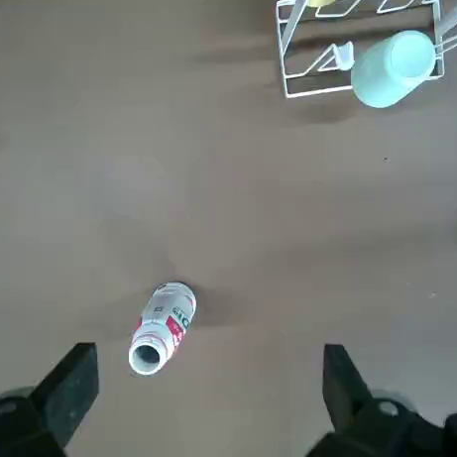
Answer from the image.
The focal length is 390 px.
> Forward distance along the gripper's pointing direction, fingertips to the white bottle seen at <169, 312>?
30.0cm
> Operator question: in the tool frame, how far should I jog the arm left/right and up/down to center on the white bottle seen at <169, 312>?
7.5cm left, 9.5cm down
